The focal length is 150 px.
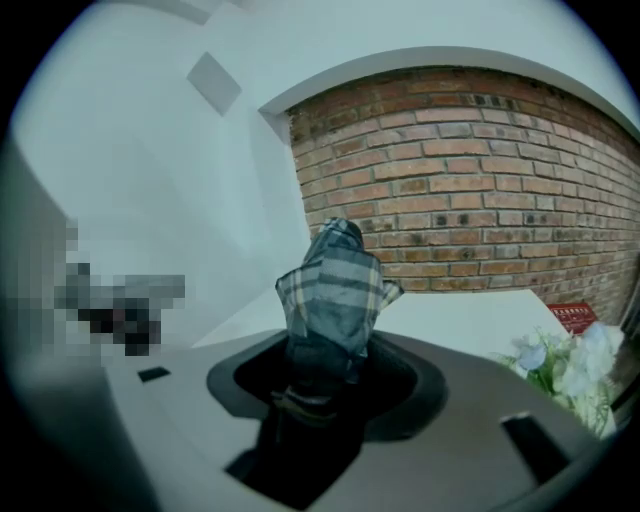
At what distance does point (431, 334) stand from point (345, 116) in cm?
69.5

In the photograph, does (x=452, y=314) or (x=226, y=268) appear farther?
(x=226, y=268)

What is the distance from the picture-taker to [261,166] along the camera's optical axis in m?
0.450

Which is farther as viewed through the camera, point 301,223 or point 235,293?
point 301,223

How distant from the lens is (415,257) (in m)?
0.503

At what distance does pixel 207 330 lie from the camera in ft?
1.049

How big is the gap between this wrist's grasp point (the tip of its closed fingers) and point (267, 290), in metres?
0.460

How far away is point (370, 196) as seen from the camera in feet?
1.652

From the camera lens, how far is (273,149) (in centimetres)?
49.1

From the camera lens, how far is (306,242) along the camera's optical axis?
2.169 ft

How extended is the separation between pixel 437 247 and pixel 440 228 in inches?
2.67

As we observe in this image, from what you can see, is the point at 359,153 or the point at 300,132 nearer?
the point at 359,153

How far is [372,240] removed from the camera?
0.551m

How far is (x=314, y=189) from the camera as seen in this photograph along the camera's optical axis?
58.0 cm

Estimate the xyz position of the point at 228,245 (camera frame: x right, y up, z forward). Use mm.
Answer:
(-285, 27, 404)

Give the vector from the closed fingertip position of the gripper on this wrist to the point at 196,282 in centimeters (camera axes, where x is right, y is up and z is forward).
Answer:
(-32.4, -2.0, 21.2)

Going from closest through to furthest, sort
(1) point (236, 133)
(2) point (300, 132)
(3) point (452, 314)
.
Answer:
(3) point (452, 314), (1) point (236, 133), (2) point (300, 132)

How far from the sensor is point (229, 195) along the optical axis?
0.397m

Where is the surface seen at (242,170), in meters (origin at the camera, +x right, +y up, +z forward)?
(-0.270, 0.277, 0.425)

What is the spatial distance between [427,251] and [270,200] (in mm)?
581

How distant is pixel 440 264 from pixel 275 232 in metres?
0.604

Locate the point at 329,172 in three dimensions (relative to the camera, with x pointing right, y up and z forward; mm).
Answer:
(20, 313, 534)

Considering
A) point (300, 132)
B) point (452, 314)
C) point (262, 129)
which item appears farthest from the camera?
point (300, 132)

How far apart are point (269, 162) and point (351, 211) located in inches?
13.89

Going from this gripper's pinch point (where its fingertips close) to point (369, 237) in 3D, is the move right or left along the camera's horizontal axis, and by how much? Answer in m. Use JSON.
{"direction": "right", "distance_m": 0.177}

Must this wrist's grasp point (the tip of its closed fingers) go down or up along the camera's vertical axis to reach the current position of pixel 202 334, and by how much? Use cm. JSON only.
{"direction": "down", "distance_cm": 15.7}

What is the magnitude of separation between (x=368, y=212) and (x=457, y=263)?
1.245 ft
